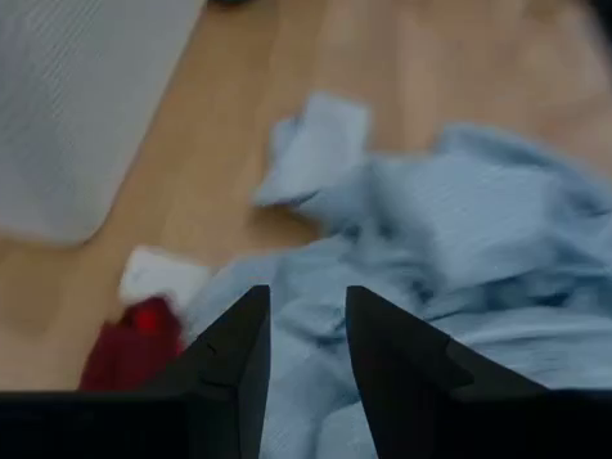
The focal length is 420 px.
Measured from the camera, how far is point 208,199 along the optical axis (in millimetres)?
282

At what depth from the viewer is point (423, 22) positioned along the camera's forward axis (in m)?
0.473

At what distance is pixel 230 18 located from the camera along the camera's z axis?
1.326 ft

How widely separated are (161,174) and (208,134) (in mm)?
53

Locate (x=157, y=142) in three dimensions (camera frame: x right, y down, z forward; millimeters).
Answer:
(-110, -65, 300)

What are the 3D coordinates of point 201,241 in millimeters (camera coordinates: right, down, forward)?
(-68, 7, 263)

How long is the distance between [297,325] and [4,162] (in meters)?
0.155

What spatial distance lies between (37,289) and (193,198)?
0.359 feet

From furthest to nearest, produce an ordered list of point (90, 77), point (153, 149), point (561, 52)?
1. point (561, 52)
2. point (153, 149)
3. point (90, 77)

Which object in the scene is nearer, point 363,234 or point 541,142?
point 363,234

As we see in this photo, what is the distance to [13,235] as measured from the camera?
0.766ft

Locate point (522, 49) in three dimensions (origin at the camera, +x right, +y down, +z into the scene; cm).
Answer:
(24.0, -20.0, 48.3)

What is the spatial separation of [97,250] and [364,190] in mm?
166

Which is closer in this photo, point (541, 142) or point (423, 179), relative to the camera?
point (423, 179)

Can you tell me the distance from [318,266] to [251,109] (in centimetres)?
16.8

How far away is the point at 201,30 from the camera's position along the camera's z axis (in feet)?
1.260

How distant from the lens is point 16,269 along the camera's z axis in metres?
0.227

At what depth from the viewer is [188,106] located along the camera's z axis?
32.7 centimetres

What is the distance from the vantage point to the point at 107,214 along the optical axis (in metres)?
0.256

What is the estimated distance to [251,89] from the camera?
35.3 centimetres

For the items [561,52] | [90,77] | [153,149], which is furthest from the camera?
[561,52]

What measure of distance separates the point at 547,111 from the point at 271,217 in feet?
1.026
